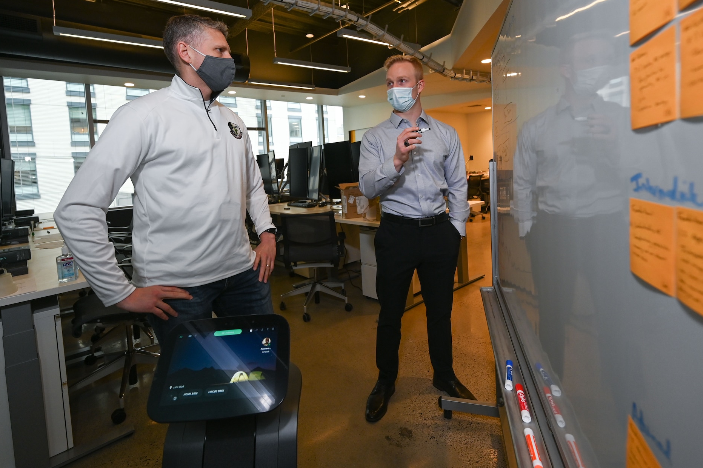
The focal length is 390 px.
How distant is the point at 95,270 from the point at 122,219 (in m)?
4.08

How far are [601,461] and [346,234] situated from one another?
4105mm

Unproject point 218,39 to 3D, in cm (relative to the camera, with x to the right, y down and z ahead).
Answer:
(-44, -65, 128)

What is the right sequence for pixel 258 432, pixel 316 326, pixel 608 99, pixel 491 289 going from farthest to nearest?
1. pixel 316 326
2. pixel 491 289
3. pixel 258 432
4. pixel 608 99

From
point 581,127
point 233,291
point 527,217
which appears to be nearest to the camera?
point 581,127

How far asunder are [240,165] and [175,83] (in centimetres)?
33

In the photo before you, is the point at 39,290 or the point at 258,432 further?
the point at 39,290

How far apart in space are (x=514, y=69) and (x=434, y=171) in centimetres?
78

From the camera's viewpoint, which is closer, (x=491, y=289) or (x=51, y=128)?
(x=491, y=289)

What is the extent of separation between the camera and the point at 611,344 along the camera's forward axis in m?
0.54

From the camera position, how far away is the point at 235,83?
740 centimetres

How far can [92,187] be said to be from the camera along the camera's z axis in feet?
3.48

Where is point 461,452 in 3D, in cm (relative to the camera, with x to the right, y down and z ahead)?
(50, 100, 178)

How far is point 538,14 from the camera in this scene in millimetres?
858

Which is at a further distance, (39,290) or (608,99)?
(39,290)

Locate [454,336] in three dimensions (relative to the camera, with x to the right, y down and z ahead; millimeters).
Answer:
(769, 764, 2914)

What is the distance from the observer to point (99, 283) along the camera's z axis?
1100 millimetres

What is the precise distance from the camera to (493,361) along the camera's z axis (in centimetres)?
248

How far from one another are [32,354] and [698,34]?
7.24 ft

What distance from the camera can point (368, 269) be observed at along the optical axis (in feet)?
12.2

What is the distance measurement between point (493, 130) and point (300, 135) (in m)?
9.07

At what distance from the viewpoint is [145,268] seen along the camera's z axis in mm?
1200

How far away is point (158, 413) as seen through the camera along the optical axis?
0.63 m
